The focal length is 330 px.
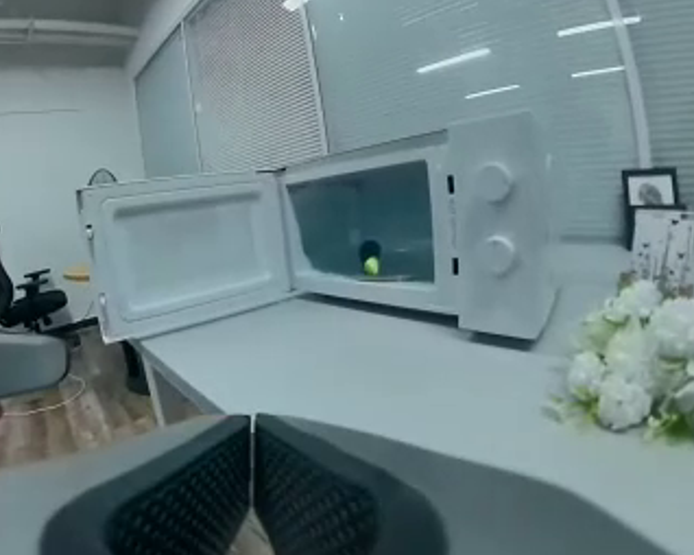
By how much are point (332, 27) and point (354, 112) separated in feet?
1.27

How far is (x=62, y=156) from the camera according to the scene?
6.520 feet

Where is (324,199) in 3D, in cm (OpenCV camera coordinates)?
(-4.6, -16.7, 70.4)

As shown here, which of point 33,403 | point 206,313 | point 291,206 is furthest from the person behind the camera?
point 33,403

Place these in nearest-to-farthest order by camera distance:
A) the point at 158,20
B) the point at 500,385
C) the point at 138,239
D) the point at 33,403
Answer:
the point at 500,385 → the point at 138,239 → the point at 33,403 → the point at 158,20

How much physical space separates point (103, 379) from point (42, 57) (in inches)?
112.36

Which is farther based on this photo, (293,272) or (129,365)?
(129,365)

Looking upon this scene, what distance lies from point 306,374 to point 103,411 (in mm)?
1583

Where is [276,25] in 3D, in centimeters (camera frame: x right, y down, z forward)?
(-27.4, -120.6, 130.8)

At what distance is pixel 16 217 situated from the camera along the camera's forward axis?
1759 mm

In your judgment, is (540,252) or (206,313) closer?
(540,252)

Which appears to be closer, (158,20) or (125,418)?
(125,418)

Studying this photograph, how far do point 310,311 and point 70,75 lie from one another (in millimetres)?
3268

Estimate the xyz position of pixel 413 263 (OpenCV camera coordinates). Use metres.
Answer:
(0.126, -0.026, 0.639)

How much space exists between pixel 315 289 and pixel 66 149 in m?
2.89

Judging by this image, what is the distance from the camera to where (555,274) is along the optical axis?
450 millimetres

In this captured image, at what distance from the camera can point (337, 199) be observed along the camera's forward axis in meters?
0.74

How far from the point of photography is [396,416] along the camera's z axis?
0.931 feet

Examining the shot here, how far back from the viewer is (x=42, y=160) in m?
1.87

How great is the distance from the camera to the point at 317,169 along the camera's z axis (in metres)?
0.54

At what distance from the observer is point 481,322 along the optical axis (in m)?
0.40

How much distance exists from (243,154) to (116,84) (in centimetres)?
197.9

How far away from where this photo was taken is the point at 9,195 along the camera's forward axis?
5.579 ft
